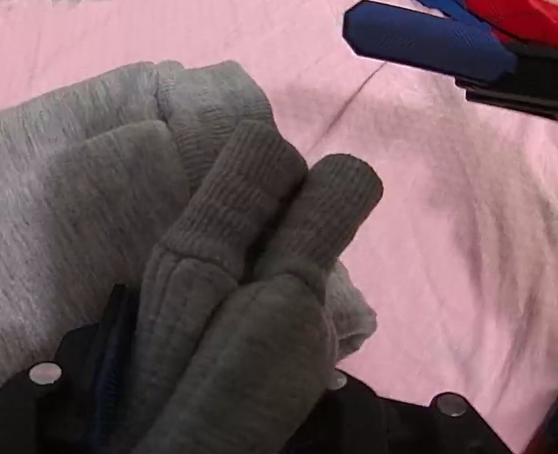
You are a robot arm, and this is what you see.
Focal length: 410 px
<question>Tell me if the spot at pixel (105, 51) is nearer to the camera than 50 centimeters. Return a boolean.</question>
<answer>true</answer>
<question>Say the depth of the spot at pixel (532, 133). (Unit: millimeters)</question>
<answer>I'd estimate 292 millimeters.</answer>
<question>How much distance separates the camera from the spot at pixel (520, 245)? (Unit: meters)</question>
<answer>It's 0.242 meters away.</answer>
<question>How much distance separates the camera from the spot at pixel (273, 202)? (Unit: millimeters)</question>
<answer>Depth: 100 millimeters.</answer>
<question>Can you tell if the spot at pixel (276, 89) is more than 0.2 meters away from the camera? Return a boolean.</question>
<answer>true</answer>
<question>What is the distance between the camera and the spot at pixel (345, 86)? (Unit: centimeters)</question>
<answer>I'd say 28.1 centimeters.</answer>
